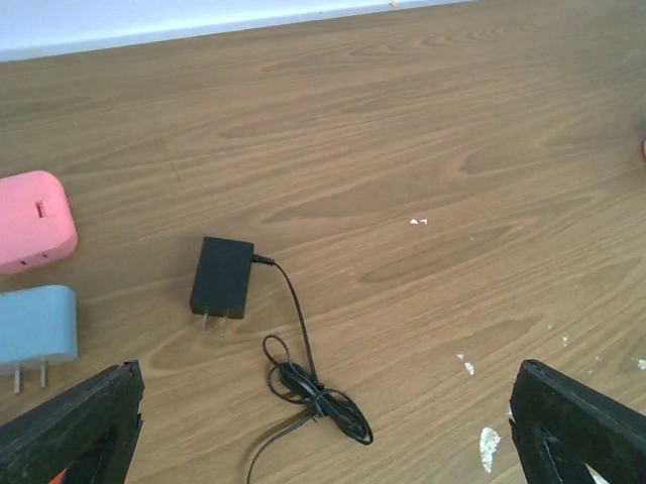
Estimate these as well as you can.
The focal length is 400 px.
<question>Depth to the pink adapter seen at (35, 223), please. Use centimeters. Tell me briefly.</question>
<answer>It's about 26.0cm away.</answer>
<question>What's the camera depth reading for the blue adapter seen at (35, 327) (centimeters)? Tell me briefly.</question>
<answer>I'd estimate 22.2cm.</answer>
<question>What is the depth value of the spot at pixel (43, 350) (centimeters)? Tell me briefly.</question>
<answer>Roughly 22.0cm.</answer>
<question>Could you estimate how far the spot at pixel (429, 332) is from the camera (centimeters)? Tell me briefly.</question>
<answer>About 29.5cm from the camera.</answer>
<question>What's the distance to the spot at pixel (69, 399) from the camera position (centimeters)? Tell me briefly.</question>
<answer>It's roughly 7.6cm from the lens.</answer>
